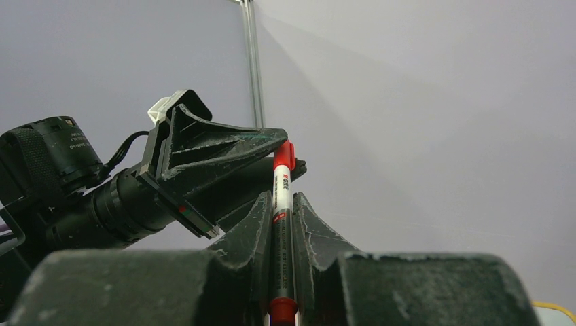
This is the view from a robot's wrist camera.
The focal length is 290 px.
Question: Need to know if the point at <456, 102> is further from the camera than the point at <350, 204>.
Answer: no

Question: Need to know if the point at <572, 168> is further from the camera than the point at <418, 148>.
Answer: no

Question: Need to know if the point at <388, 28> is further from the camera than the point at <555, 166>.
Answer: yes

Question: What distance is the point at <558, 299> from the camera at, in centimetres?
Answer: It's roughly 58.3 cm from the lens.

